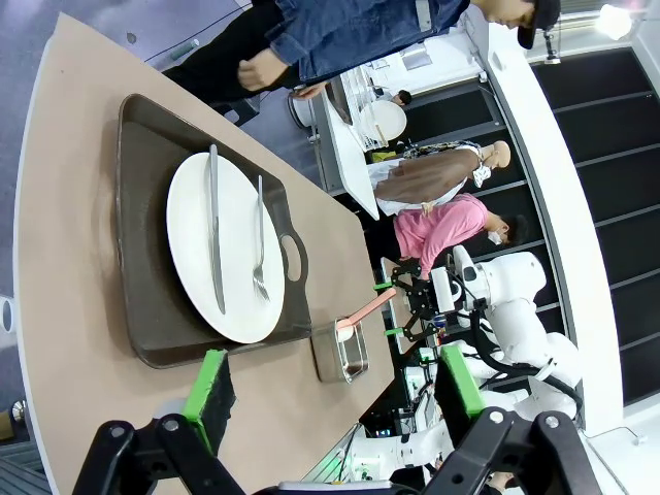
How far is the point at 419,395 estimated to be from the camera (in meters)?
2.166

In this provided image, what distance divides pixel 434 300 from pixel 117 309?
53.1cm

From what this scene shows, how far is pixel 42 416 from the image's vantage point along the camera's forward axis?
197mm

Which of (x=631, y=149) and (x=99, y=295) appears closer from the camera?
(x=99, y=295)

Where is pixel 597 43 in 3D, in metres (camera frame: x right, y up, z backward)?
(3.460, 2.702, -3.383)

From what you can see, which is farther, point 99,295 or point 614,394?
point 614,394

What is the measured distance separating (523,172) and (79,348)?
189.81 inches

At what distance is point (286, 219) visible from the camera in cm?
67.5

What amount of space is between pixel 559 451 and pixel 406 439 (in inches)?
43.99

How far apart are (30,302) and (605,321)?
15.636ft

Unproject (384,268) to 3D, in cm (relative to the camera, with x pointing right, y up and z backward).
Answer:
(33.4, -9.4, -227.2)

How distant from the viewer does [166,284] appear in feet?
1.211

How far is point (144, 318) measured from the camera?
0.329m

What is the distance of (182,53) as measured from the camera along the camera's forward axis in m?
1.756

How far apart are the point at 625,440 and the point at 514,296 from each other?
13.878 ft

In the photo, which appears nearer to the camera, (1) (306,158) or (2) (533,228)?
(1) (306,158)

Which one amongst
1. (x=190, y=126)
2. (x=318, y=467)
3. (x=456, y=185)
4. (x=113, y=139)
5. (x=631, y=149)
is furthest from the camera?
(x=631, y=149)

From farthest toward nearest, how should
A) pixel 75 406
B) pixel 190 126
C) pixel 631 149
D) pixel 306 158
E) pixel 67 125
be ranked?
pixel 631 149 > pixel 306 158 > pixel 190 126 > pixel 67 125 > pixel 75 406

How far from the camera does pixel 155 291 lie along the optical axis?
35.0cm

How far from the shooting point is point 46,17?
3.213 ft

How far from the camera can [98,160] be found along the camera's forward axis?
313 millimetres

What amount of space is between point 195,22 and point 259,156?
2138 millimetres

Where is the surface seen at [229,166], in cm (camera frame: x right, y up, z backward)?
(-14.3, 12.4, -51.5)
